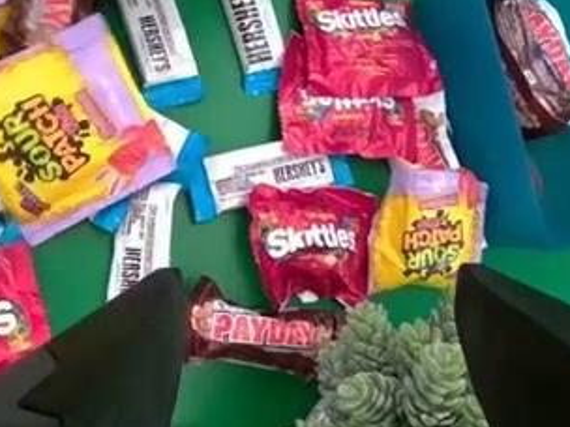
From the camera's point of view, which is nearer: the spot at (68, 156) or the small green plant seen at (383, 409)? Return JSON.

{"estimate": "small green plant seen at (383, 409)"}

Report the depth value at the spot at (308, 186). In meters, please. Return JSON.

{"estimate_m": 0.337}

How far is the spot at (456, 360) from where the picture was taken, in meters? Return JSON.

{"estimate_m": 0.217}

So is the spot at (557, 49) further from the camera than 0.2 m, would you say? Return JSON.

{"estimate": true}

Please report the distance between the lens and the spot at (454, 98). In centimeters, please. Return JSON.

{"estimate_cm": 36.0}

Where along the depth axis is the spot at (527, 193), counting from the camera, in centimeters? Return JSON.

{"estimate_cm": 32.3}

